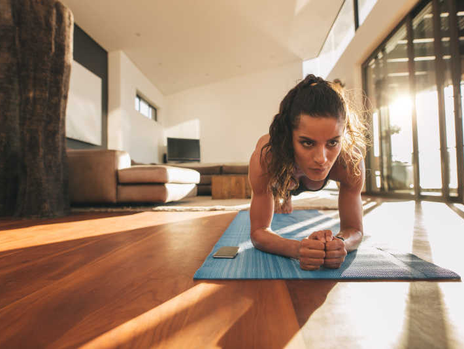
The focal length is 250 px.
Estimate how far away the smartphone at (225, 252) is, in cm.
88.9
